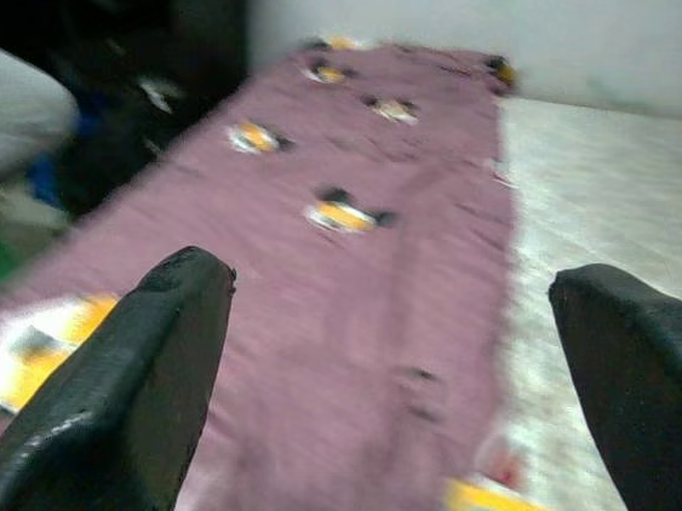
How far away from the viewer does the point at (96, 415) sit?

5.6 cm

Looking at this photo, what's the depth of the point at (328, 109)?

107.2 cm

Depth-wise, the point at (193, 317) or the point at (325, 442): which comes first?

the point at (193, 317)

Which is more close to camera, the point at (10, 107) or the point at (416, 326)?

the point at (416, 326)

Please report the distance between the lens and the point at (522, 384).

51.9 cm

